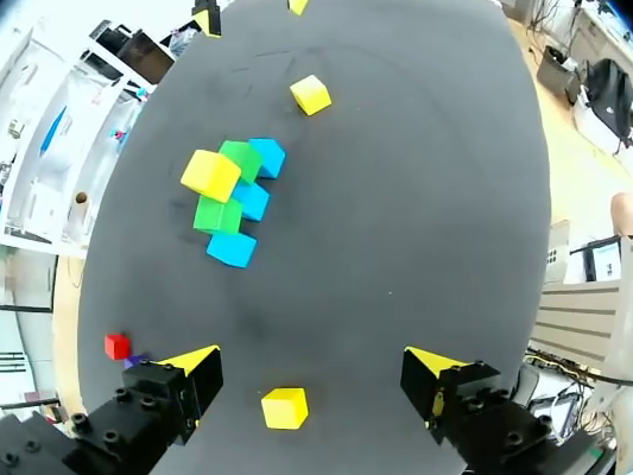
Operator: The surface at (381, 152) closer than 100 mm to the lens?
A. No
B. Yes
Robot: A
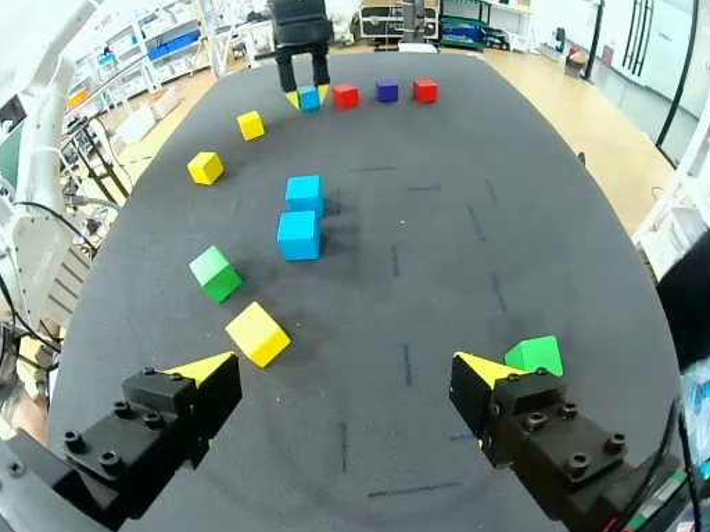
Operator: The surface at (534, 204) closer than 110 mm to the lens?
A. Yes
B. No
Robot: B
